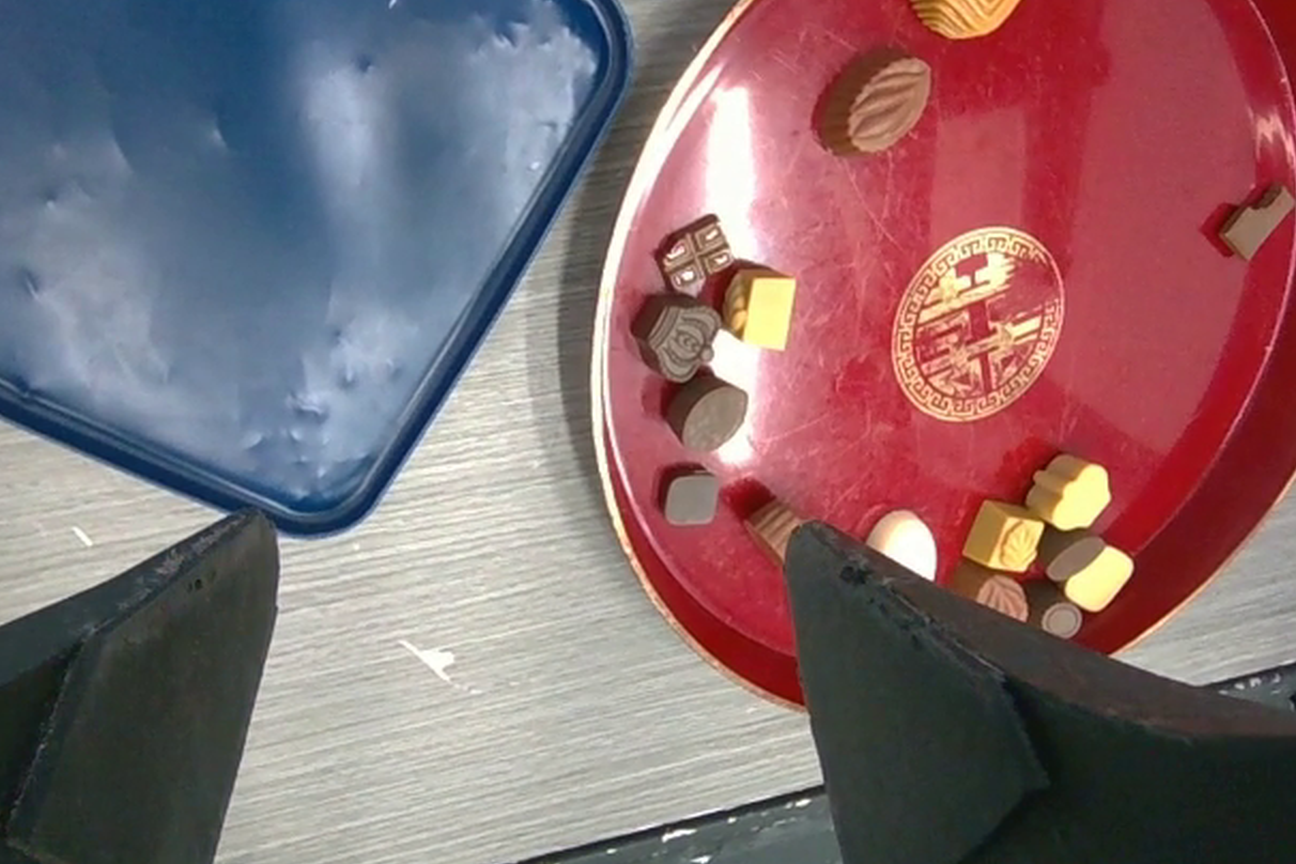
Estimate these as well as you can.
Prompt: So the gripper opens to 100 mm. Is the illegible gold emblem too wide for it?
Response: No.

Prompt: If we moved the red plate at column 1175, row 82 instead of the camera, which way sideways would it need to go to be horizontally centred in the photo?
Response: Left.

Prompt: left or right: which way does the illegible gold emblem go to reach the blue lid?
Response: Left.

